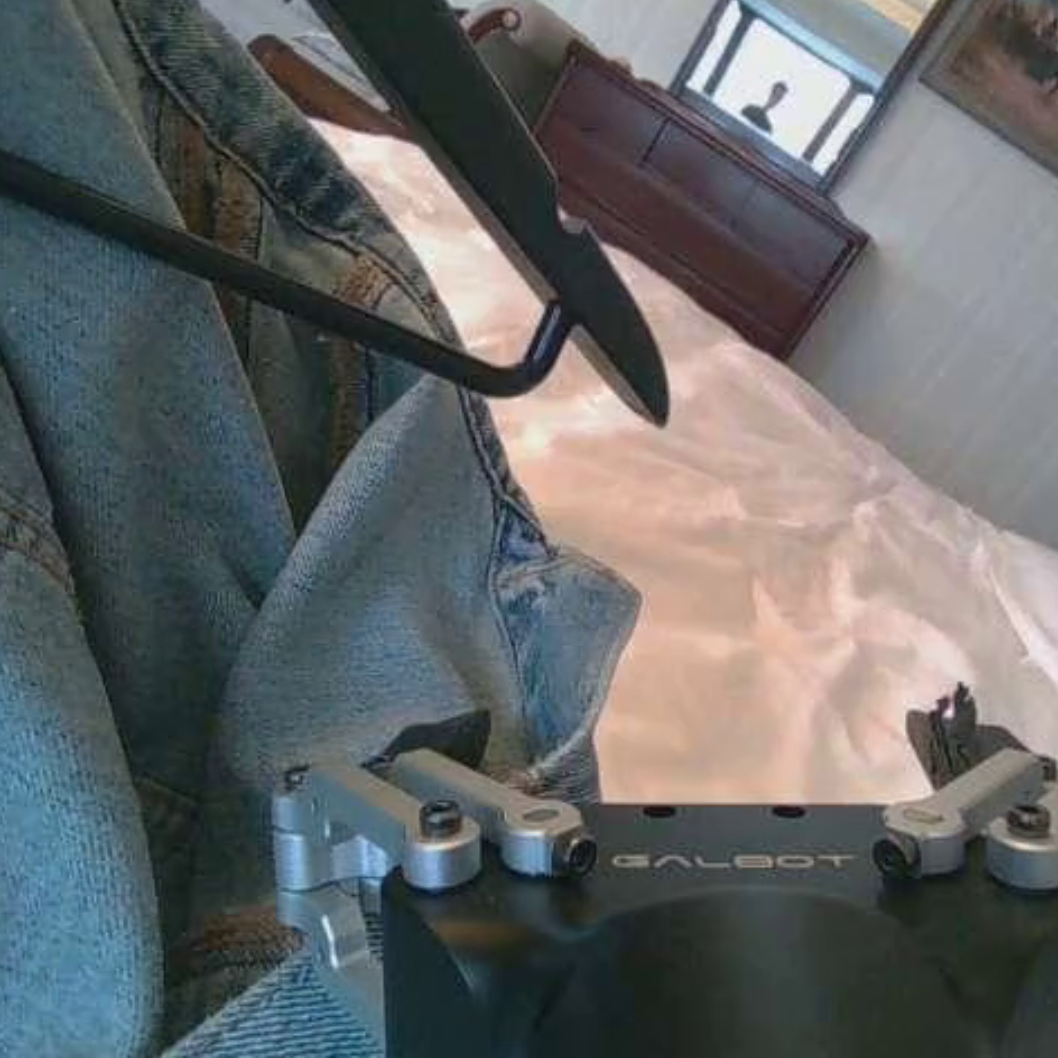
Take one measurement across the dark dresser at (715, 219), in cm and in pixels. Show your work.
Real span ≈ 111.6 cm
Edge pixels: (548, 103), (828, 297)
Span in the image = √((828 - 548)² + (297 - 103)²) = 341 px
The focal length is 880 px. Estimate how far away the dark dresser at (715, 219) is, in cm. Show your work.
Depth = focal length × real span / span in the image = 880 × 111.6 / 341 = 288.0 cm
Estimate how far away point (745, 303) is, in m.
2.876
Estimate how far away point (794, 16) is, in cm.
300.4
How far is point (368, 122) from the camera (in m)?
1.569
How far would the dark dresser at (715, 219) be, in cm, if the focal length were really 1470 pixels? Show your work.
Depth = focal length × real span / span in the image = 1470 × 111.6 / 341 = 481.1 cm
